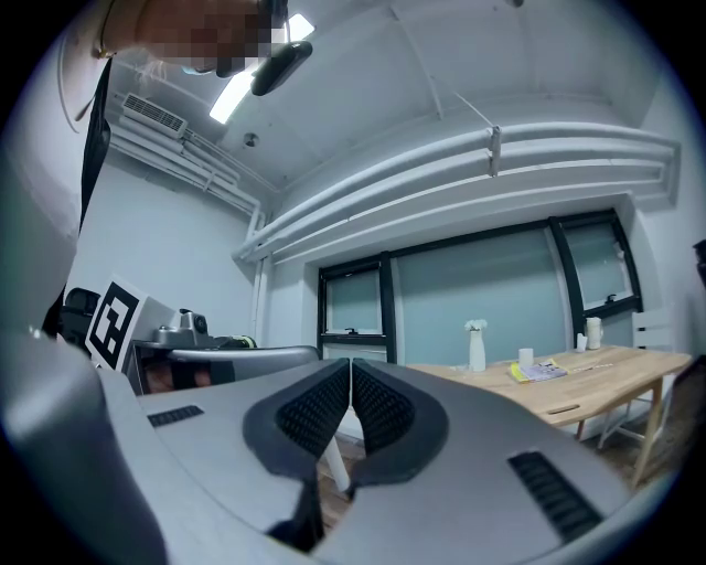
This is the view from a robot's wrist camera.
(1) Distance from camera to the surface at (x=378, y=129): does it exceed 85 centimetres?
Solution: yes
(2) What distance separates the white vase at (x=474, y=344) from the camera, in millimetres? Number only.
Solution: 785
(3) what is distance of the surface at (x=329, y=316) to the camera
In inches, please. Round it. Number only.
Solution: 79
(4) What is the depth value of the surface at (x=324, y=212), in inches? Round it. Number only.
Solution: 56
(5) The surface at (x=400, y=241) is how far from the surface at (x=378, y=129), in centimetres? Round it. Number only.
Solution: 147
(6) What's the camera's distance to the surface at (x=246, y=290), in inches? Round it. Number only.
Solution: 87
